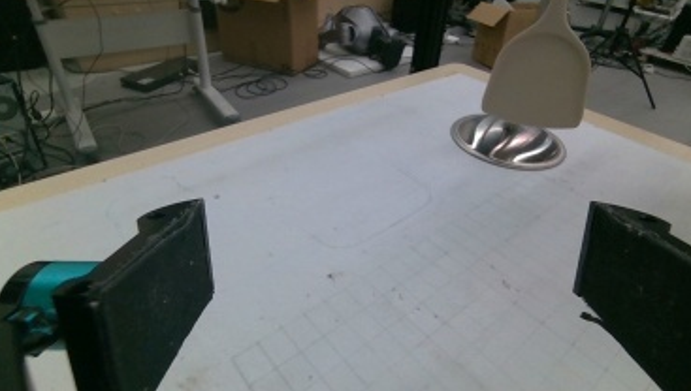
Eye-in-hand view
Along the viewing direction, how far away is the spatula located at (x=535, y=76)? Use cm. Approximately 45 cm
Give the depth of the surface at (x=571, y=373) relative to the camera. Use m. Approximately 0.27 m
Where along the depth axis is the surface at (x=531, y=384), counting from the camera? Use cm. Approximately 27 cm
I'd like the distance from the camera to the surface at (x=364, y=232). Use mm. Approximately 380 mm
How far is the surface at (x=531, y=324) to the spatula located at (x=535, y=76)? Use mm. Approximately 283 mm
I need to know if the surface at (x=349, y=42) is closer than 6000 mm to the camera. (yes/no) Yes
